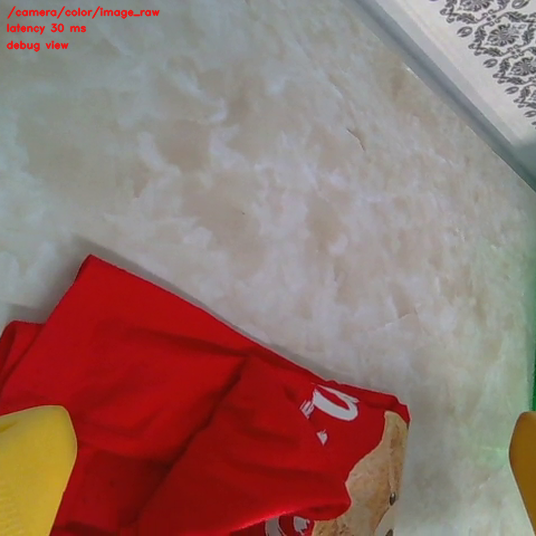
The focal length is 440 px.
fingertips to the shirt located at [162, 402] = 181 mm
